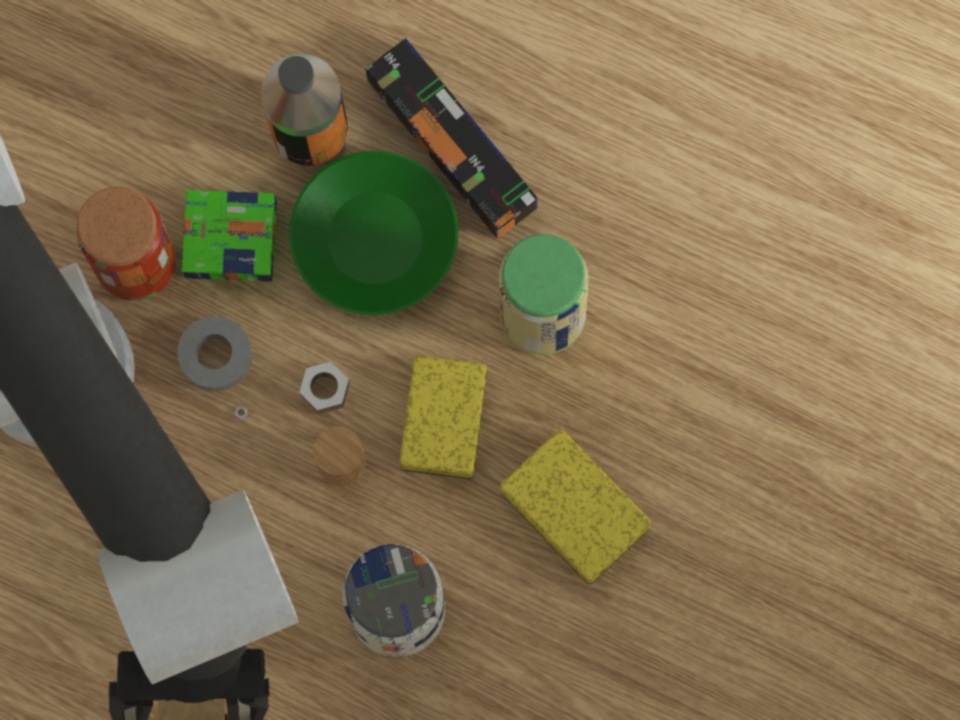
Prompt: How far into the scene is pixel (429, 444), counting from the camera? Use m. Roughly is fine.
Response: Somewhere near 2.7 m.

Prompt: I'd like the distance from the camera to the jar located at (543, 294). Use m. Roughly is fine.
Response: The camera is 2.6 m from the jar located at (543, 294).

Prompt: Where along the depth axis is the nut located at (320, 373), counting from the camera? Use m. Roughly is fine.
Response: Its depth is about 2.7 m.

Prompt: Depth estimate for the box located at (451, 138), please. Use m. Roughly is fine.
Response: The depth is 2.7 m.

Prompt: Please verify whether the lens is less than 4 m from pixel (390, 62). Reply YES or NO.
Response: YES.

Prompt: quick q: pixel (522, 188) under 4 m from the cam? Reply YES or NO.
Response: YES.

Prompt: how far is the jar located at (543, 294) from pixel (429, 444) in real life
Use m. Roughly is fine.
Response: I'd say 0.2 m.

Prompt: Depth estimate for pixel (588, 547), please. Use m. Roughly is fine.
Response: 2.7 m or so.

